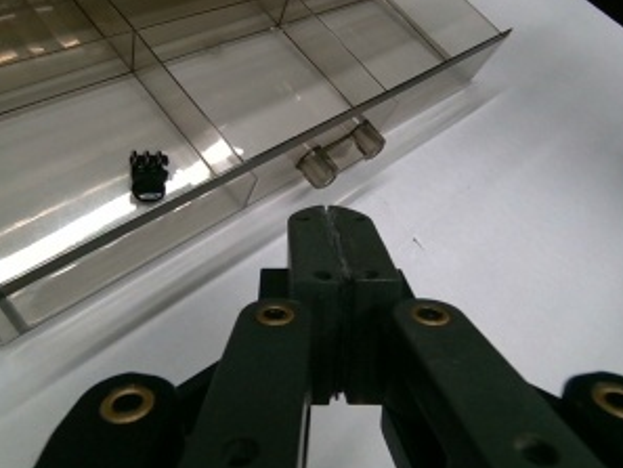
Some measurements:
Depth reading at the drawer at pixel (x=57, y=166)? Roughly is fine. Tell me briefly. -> Close to 14 centimetres.
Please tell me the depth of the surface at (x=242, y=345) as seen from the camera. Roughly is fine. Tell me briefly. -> 6 centimetres from the camera.
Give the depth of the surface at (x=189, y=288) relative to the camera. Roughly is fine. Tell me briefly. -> Around 13 centimetres.
